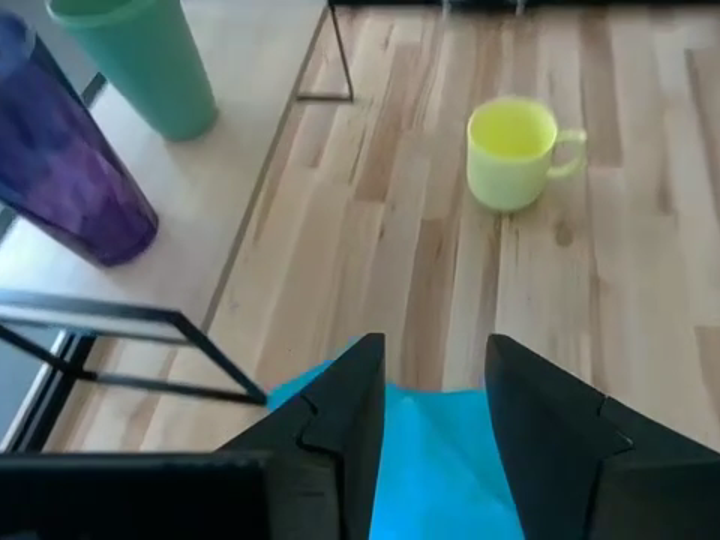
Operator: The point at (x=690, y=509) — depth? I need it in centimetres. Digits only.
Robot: 4.2
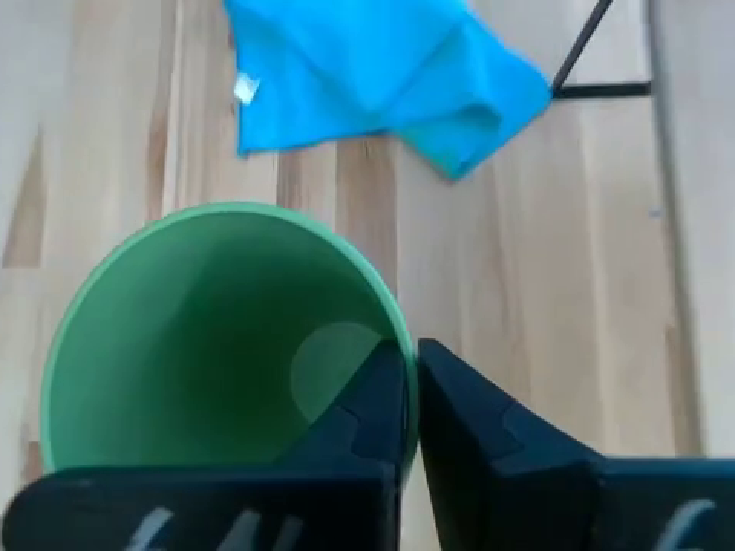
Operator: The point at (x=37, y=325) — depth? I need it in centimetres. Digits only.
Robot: 36.9
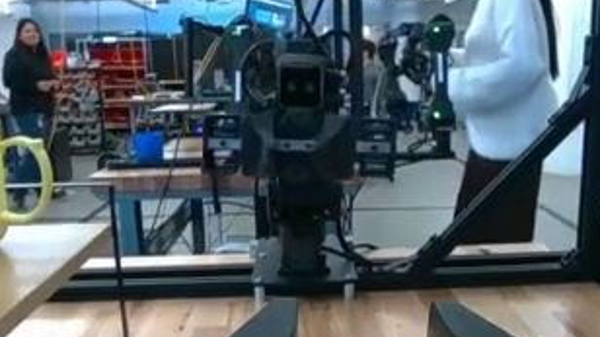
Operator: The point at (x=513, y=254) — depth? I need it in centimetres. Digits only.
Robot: 82.9
